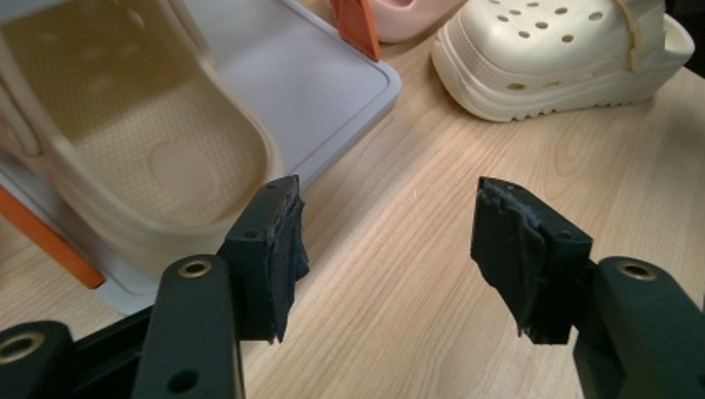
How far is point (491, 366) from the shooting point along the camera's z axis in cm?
20.2

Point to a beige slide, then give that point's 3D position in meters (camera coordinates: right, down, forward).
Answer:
(140,157), at (-0.102, -0.021, 0.173)

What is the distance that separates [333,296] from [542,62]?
221mm

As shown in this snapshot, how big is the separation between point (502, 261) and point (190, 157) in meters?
0.151

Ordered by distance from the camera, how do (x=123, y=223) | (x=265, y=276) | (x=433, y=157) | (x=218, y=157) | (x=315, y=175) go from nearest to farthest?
(x=265, y=276)
(x=123, y=223)
(x=218, y=157)
(x=315, y=175)
(x=433, y=157)

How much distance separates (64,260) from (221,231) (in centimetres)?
7.7

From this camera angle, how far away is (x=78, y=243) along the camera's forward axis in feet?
0.577

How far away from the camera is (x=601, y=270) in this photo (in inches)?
2.68

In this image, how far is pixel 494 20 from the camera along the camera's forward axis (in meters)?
0.252

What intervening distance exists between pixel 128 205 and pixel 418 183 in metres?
0.174

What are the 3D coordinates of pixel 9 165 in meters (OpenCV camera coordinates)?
(-0.178, -0.018, 0.186)

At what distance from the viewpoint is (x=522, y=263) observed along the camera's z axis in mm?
80

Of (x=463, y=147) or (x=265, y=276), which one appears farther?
(x=463, y=147)

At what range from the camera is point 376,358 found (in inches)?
7.50

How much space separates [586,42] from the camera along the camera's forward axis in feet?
0.864

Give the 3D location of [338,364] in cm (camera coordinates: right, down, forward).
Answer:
(-0.7, 8.5, 18.5)

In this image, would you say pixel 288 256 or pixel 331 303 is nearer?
pixel 288 256

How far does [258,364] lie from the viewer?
0.581 feet
